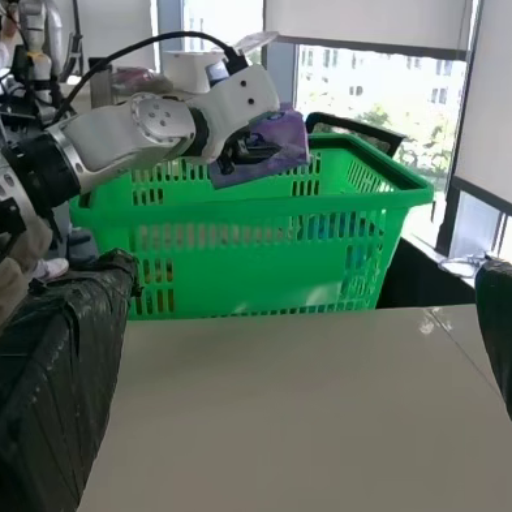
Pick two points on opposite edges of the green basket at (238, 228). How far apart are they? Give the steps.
Actual size ~ 31.8 cm
Endpoints: (95, 239), (403, 217)
Apparent size = sqrt((403 - 95)**2 + (239 - 217)**2) = 309 px
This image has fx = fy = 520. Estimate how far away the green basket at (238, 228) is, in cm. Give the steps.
Distance from the camera = focal length * actual size / apparent size = 520 * 31.8 / 309 = 53.5 cm
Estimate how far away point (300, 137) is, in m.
0.552
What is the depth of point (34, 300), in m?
0.075
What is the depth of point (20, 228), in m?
0.352
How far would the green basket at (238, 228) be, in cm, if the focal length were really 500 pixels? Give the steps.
Distance from the camera = focal length * actual size / apparent size = 500 * 31.8 / 309 = 51.5 cm
